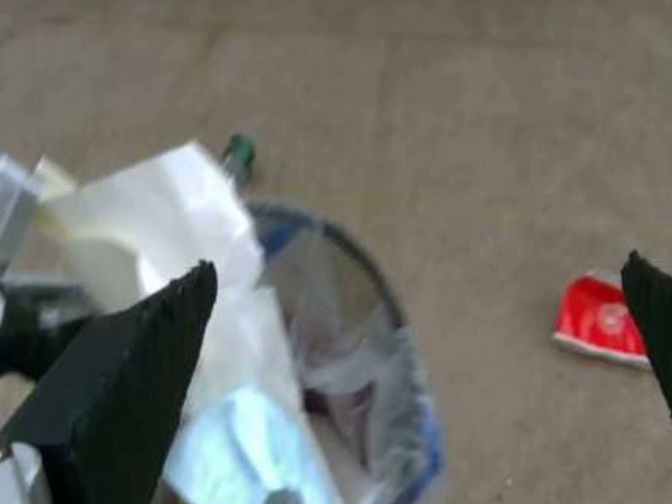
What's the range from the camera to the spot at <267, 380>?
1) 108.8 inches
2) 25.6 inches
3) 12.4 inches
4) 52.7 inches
3) 12.4 inches
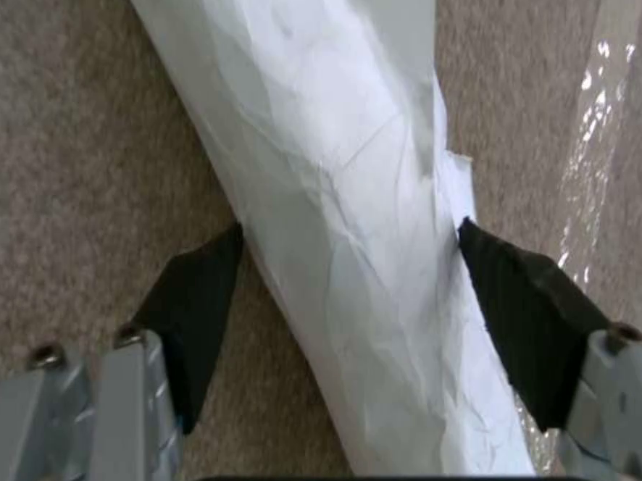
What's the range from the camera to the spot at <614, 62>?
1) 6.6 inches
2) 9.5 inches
2) 9.5 inches
